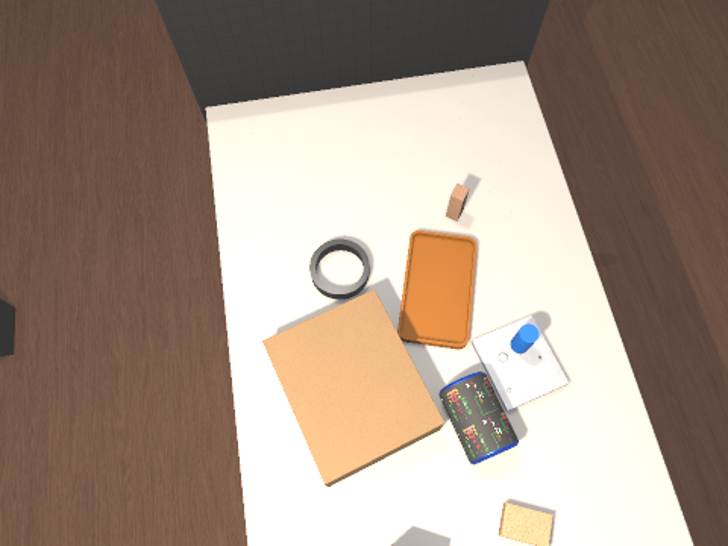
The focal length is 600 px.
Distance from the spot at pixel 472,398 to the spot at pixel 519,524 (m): 0.179
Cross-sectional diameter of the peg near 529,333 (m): 0.028
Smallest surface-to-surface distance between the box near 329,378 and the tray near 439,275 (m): 0.010
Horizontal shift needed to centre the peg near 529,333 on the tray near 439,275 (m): 0.152
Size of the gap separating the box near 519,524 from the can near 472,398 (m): 0.060
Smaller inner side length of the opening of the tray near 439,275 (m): 0.100
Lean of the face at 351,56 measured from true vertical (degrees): 0
